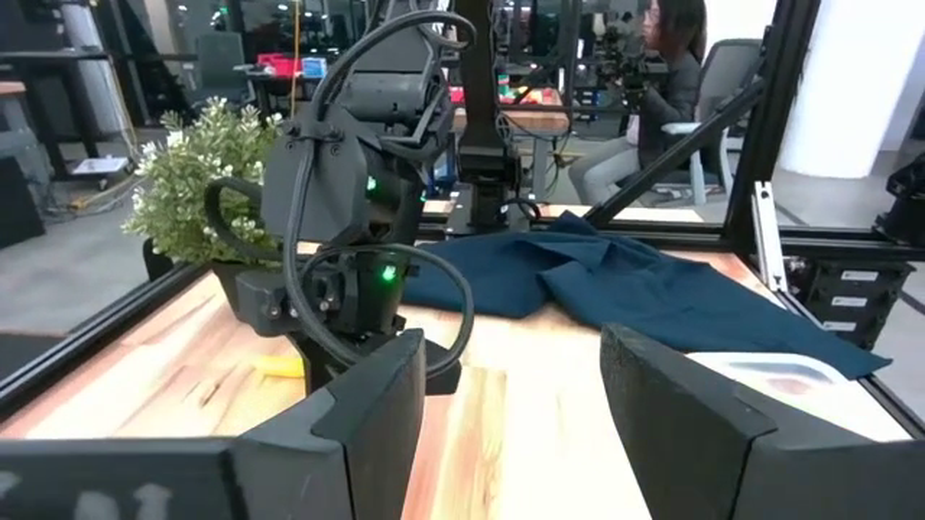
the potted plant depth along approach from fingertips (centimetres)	32.6
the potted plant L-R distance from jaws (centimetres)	left by 23.8
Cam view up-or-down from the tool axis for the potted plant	up
